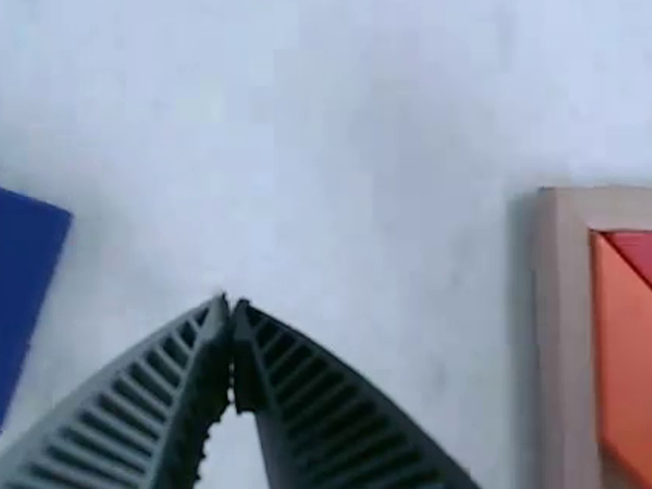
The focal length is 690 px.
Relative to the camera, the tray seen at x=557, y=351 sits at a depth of 16.3 centimeters.
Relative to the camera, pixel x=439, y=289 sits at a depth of 16.3 centimeters.
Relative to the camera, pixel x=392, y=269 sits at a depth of 16.0 centimeters.
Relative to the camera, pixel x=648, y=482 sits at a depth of 16.8 centimeters.
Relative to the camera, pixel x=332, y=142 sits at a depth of 15.6 centimeters.
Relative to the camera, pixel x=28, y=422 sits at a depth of 14.3 centimeters.
